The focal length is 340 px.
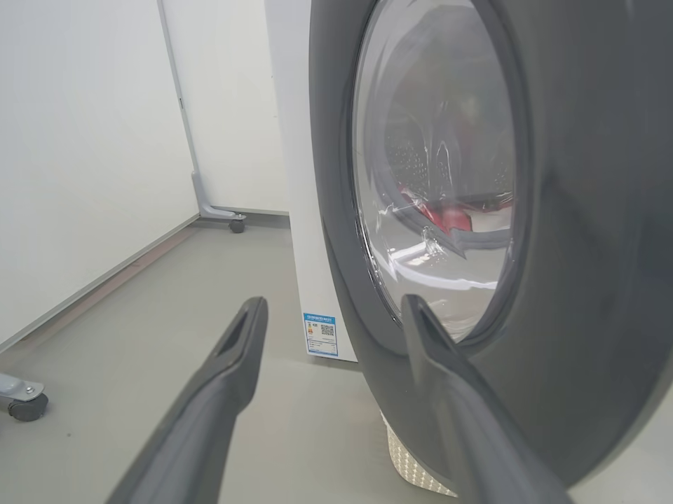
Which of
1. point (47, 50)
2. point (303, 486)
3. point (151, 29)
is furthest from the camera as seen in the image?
point (151, 29)

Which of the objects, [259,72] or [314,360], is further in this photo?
[259,72]

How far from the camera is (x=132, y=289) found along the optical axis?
2.845ft

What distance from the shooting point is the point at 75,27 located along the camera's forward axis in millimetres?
722

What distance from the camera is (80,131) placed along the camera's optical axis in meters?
0.773

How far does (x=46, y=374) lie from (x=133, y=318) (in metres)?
0.195

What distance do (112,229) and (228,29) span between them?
0.613 m

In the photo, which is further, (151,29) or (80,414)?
(151,29)

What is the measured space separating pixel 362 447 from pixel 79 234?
2.612ft

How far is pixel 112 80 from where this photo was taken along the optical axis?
827 mm

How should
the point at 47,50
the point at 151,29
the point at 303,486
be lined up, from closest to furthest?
the point at 303,486 → the point at 47,50 → the point at 151,29

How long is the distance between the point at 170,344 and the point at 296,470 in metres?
0.381

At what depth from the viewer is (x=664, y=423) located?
546 millimetres

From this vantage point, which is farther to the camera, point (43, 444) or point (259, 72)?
point (259, 72)

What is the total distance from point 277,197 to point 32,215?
0.625 metres

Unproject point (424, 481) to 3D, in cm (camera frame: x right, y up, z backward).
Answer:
(11.9, -31.0, -44.7)

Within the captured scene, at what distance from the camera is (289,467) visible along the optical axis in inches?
19.73

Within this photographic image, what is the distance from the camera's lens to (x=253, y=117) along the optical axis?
1.015 metres

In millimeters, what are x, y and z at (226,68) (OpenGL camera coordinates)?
(-307, 514, -968)

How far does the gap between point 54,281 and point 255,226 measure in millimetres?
596

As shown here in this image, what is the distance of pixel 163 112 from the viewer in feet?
3.251

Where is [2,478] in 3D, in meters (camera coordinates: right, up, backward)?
(-0.481, -0.326, -0.443)

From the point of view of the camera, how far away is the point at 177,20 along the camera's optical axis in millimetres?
939
